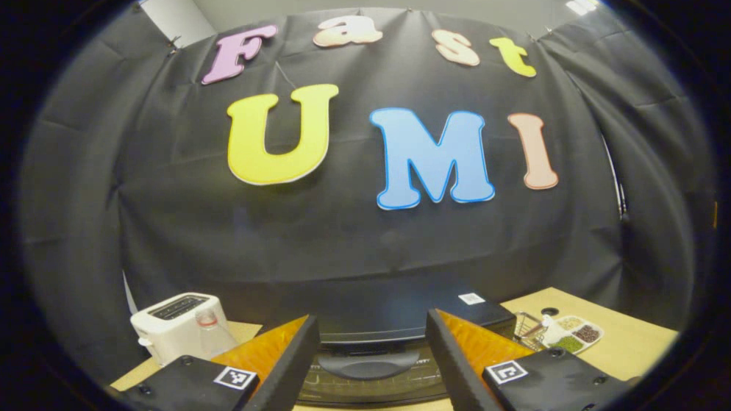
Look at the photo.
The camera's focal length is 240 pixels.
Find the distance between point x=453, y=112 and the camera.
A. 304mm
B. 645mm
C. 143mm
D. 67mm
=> B. 645mm
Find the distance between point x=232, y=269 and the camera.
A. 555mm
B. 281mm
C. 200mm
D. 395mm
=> A. 555mm
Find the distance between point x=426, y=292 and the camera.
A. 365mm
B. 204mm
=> A. 365mm
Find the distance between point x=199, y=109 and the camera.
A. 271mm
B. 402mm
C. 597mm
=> C. 597mm
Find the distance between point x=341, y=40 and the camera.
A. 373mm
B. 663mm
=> B. 663mm
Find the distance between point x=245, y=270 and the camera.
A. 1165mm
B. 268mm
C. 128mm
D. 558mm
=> D. 558mm
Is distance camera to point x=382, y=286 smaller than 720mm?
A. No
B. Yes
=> B. Yes
